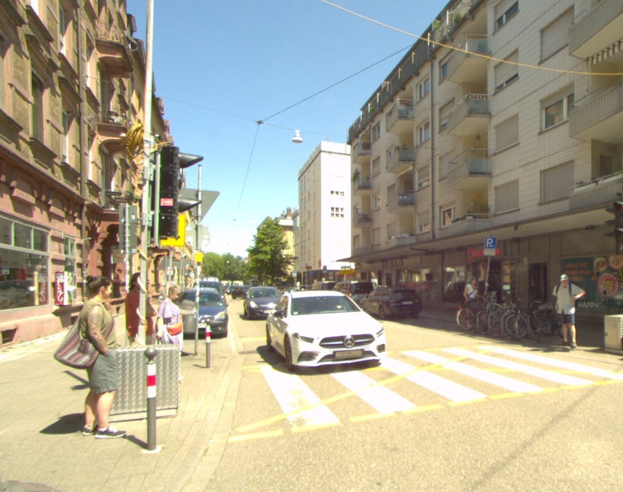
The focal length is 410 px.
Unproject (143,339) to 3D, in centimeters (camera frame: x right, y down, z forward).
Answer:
(-236, 142, 672)

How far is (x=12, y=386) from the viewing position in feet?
13.1

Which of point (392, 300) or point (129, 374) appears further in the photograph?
point (392, 300)

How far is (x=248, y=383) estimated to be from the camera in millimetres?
7448

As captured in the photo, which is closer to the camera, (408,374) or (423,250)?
(408,374)

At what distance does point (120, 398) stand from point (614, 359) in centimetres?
857

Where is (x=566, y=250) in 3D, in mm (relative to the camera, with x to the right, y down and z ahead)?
(9384, 40, 13322)

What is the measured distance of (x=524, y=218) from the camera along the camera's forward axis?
15095mm

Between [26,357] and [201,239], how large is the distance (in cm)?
584

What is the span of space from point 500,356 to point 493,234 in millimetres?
7607

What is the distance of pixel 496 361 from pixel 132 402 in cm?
702

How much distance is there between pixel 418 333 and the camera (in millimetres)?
13603

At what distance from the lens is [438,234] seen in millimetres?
22083

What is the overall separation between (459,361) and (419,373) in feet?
5.16

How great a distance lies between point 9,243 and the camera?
1383 centimetres

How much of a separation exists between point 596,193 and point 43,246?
16.5 meters

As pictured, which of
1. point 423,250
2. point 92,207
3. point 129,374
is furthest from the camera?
point 423,250

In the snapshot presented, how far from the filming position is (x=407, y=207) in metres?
25.3

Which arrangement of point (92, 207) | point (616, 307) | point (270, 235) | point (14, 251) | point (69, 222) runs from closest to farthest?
1. point (616, 307)
2. point (14, 251)
3. point (69, 222)
4. point (92, 207)
5. point (270, 235)

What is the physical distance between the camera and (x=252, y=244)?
8258 cm

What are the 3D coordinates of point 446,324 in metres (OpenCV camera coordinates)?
(5.47, 3.14, 15.45)

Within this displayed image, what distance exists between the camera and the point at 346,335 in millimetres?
7088

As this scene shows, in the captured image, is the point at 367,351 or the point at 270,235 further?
the point at 270,235
